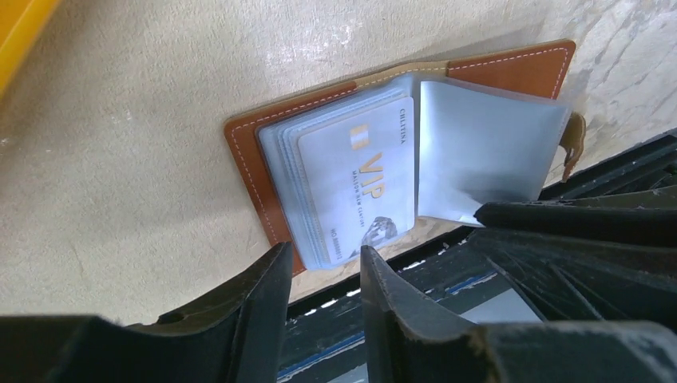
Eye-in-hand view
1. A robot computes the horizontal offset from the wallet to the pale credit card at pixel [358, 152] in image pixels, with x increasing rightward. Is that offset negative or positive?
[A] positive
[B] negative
B
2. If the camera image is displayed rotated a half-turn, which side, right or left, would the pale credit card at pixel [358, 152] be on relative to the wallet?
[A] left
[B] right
B
